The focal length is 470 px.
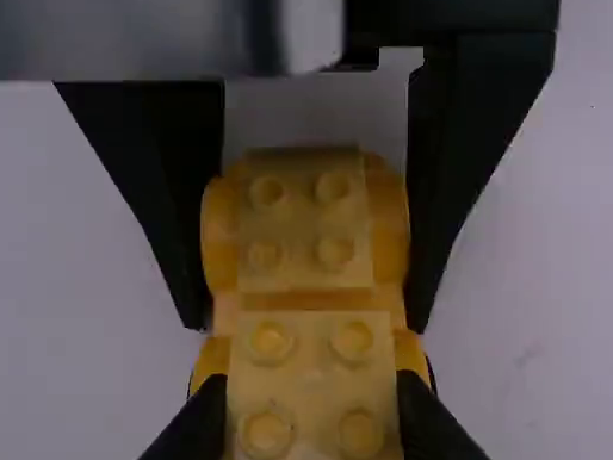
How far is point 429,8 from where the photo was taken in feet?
0.277

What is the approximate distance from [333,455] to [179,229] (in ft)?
0.208

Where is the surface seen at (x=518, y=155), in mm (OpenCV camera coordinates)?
(75, -26, 163)

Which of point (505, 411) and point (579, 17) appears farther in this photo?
point (579, 17)

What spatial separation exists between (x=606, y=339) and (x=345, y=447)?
0.101m

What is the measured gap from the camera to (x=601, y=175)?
6.22 inches

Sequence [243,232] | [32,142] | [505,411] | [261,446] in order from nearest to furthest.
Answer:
[261,446]
[243,232]
[505,411]
[32,142]

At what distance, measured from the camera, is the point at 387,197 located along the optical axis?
0.366 ft

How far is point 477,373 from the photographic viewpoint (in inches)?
5.34

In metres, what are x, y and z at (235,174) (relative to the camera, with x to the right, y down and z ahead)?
(-0.017, -0.014, 0.115)

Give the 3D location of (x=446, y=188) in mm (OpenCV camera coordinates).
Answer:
(31, -9, 103)

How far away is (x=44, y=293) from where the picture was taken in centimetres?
15.4

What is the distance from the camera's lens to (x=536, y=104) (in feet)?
0.560

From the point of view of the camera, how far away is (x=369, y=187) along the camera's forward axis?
0.368ft

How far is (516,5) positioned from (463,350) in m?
0.095

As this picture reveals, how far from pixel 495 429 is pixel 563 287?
1.92 inches

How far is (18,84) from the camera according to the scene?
18.8cm

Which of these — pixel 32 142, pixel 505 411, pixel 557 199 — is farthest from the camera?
pixel 32 142

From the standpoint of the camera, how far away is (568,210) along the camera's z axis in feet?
0.505

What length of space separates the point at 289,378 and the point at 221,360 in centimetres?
2.2

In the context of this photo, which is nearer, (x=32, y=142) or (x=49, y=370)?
(x=49, y=370)

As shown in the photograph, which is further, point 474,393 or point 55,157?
point 55,157

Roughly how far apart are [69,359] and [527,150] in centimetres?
16.7
